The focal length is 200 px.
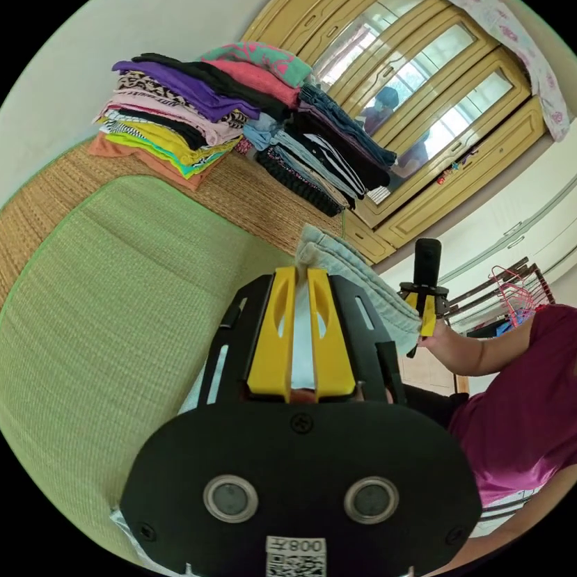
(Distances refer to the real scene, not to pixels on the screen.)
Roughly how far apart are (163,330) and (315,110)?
3.884 ft

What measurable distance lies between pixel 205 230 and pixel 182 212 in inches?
5.04

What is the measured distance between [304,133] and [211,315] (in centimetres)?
102.4

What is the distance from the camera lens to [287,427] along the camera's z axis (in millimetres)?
49

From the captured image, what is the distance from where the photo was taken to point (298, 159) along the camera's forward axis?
974mm

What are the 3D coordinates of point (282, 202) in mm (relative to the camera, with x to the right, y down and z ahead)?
(-39, -470, 1009)

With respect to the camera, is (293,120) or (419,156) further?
(419,156)

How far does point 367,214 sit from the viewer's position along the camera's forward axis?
1.85 meters

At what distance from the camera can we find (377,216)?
6.067ft

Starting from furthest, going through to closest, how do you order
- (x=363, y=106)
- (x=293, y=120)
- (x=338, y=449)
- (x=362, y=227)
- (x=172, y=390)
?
(x=362, y=227)
(x=363, y=106)
(x=293, y=120)
(x=172, y=390)
(x=338, y=449)

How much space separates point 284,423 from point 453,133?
2392 millimetres

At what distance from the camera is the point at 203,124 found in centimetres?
51.6

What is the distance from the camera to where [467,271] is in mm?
2106

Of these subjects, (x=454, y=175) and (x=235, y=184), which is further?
(x=454, y=175)

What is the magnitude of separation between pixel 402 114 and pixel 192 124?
5.876 feet

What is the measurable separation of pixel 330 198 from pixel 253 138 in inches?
23.37

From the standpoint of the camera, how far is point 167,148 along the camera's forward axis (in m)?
0.56

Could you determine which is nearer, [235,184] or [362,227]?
[235,184]

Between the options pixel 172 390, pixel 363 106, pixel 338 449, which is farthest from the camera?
pixel 363 106

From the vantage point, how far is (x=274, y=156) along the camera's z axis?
0.97 metres

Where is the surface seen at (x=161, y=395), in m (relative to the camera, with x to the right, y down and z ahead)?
(-0.334, 0.281, 0.409)

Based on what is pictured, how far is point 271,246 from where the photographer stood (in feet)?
2.75

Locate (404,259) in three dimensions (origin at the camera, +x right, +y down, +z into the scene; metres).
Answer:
(1.443, -0.351, 2.155)
